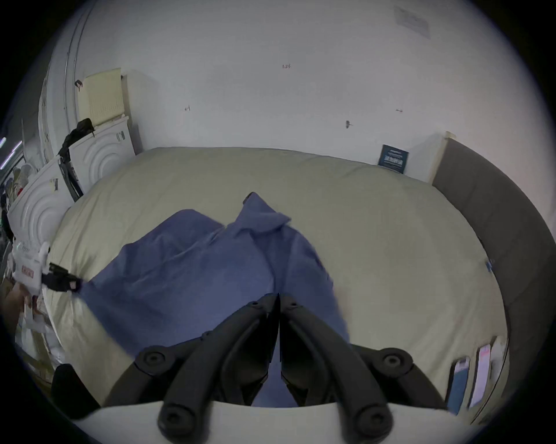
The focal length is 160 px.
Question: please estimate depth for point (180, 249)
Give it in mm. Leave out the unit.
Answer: 289

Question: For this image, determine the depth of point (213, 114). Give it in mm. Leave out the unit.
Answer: 803

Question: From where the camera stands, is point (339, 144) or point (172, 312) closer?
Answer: point (172, 312)

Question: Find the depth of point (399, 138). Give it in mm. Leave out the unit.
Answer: 657

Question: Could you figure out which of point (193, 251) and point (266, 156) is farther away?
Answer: point (266, 156)

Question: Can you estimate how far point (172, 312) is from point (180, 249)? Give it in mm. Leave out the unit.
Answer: 128

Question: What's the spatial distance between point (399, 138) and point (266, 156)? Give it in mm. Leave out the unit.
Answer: 735

